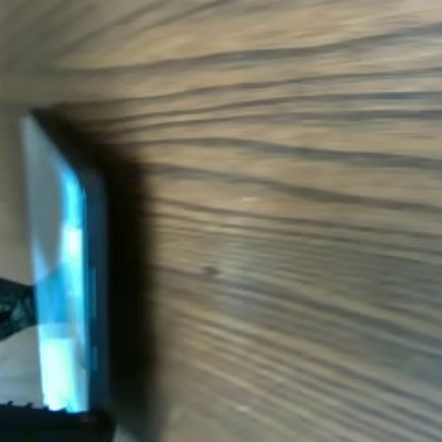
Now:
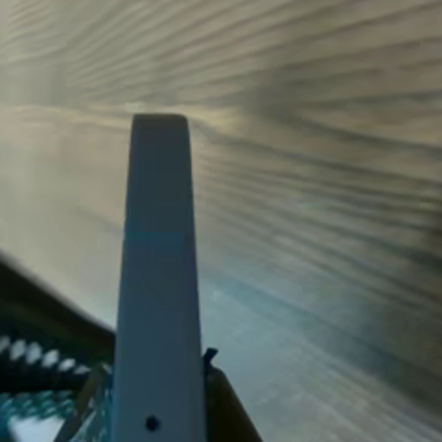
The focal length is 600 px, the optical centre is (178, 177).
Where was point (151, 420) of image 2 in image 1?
on the gripper
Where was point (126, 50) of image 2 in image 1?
out of view
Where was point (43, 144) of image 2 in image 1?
out of view
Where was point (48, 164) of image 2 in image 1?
out of view
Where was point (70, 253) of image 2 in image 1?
out of view
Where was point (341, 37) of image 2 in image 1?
out of view
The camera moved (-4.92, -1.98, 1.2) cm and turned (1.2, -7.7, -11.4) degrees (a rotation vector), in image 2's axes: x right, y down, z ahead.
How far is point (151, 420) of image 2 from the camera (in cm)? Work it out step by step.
Match in image 1: it moves with the camera, so can't triangulate
Estimated depth ≈ 7.2 cm
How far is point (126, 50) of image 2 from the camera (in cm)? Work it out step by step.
Match in image 1: out of view, so can't triangulate
Estimated depth ≈ 33.1 cm
